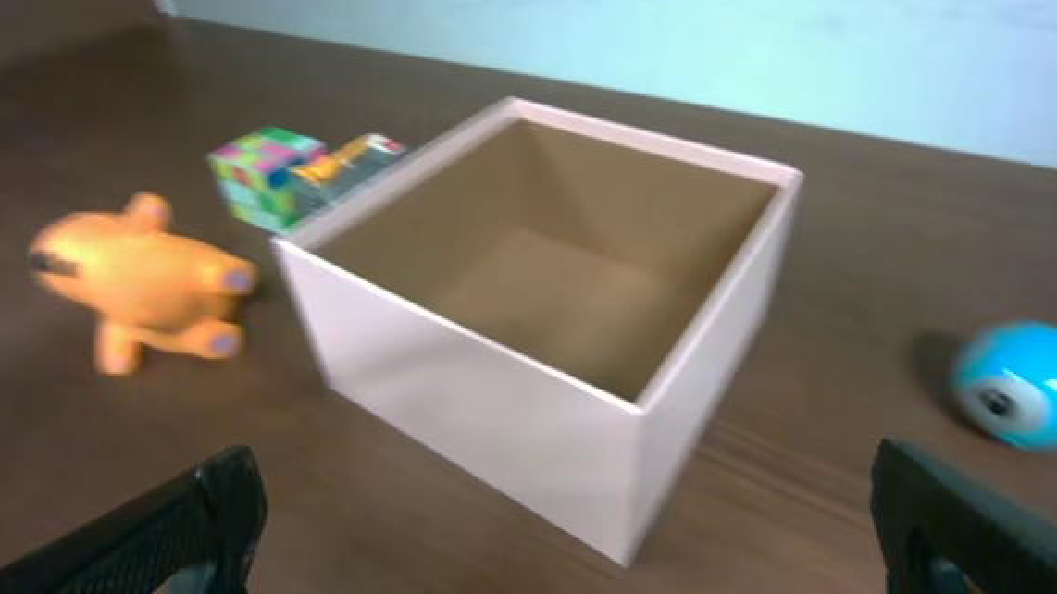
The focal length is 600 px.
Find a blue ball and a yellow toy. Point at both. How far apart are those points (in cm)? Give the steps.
Blue ball: at (1035, 389), depth ≈ 26.6 cm
Yellow toy: at (160, 282), depth ≈ 32.9 cm
Gap in the image plane ≈ 43.6 cm
Depth gap = 32.9 - 26.6 = 6.3 cm
Total distance = √(gap in the image plane² + depth gap²) = √(43.6² + 6.3²) = 44.1 cm
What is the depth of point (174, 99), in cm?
68.3
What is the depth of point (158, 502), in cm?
7.3
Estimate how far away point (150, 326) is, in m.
0.34
